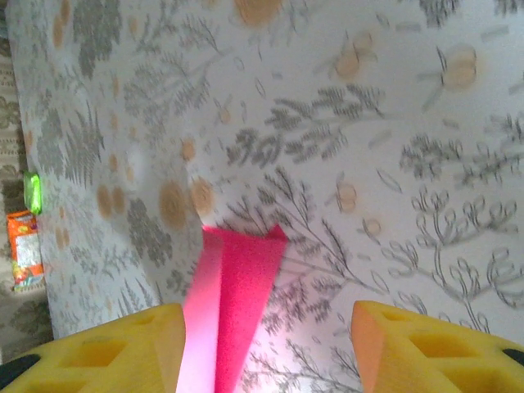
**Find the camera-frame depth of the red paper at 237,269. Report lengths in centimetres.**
20.3 centimetres

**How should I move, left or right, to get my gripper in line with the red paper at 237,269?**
left

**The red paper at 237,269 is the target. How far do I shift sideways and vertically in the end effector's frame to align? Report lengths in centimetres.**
1.7 centimetres to the left, 5.7 centimetres down

